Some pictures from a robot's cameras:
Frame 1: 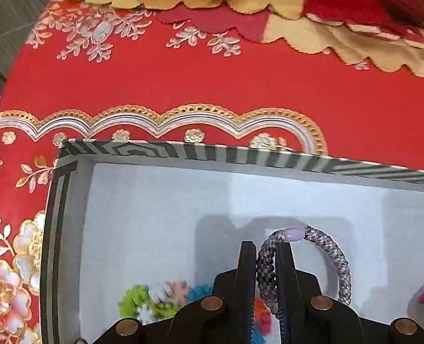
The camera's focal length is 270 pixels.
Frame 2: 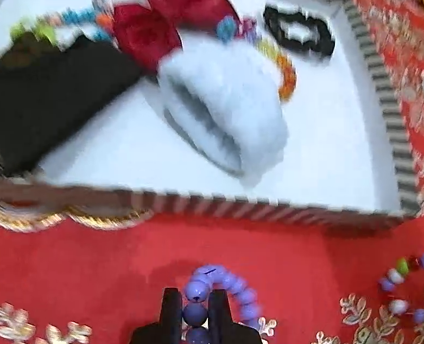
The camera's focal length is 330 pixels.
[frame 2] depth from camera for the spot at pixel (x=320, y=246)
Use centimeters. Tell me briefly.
About 19.9 centimeters from the camera.
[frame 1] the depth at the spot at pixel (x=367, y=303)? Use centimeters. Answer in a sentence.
The depth is 13.3 centimeters.
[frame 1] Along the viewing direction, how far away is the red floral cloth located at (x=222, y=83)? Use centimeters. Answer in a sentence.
That's 18.3 centimeters.
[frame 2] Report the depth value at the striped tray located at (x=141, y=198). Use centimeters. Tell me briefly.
Around 15.8 centimeters.
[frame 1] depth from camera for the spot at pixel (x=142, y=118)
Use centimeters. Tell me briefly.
Approximately 17.8 centimeters.
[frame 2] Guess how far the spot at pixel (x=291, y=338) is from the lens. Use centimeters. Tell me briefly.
Maybe 17.1 centimeters.
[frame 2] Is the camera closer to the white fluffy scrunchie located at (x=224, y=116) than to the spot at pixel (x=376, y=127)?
Yes.
